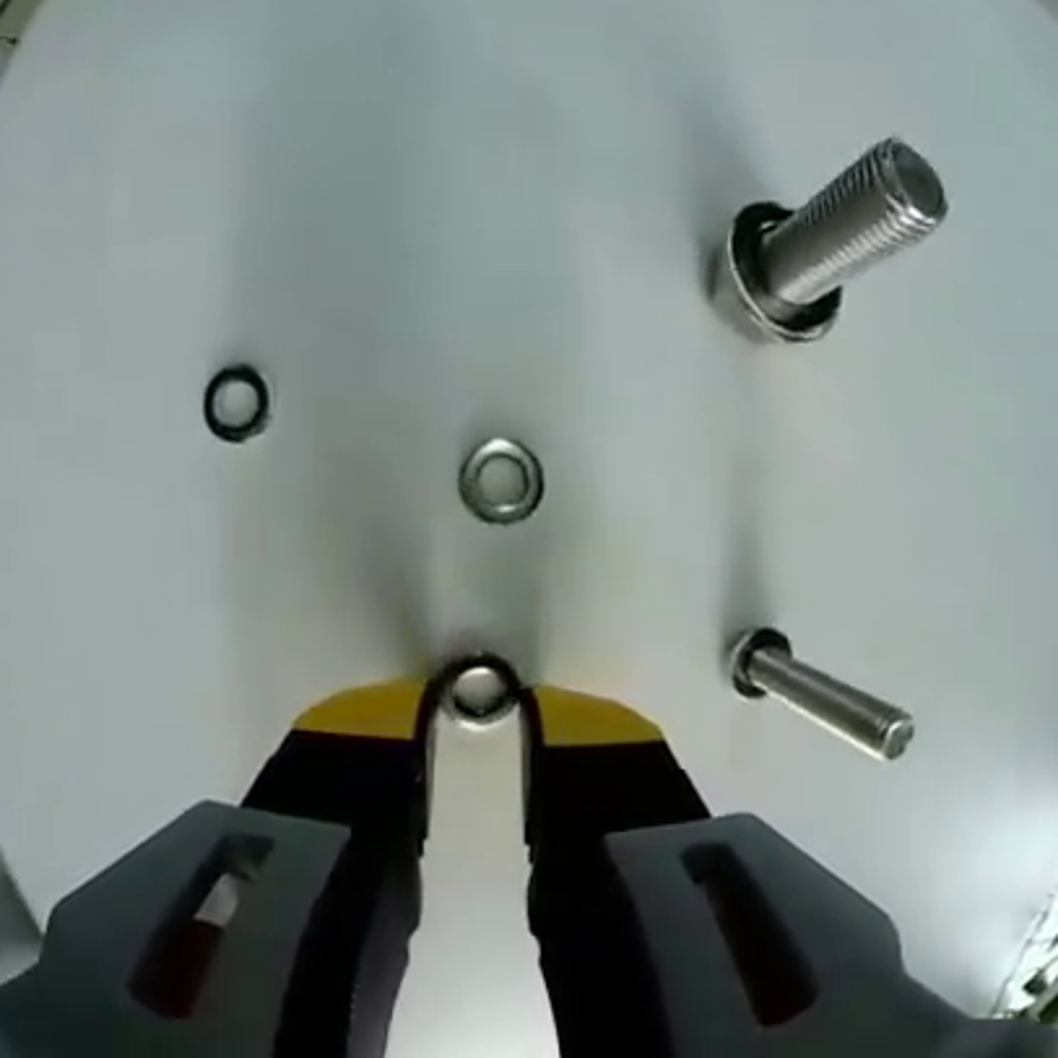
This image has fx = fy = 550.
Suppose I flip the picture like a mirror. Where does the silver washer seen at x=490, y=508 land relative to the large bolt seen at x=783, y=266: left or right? right
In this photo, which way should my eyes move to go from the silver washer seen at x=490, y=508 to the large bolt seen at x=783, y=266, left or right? right
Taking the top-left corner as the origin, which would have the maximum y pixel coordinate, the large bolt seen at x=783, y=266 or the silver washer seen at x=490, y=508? the silver washer
